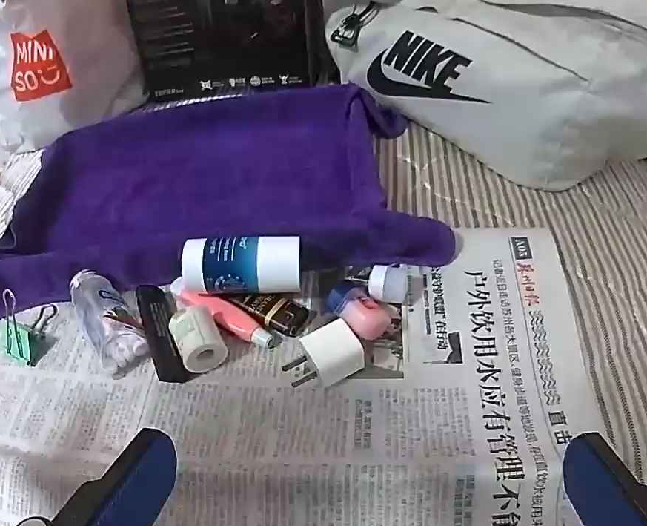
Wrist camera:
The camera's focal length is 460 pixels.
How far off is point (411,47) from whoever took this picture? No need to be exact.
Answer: Looks like 380 mm.
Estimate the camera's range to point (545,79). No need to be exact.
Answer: Estimated at 293 mm.
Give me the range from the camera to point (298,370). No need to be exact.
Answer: 268 mm from the camera.
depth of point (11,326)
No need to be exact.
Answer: Around 293 mm.
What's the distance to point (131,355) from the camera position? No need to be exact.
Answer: 279 mm.
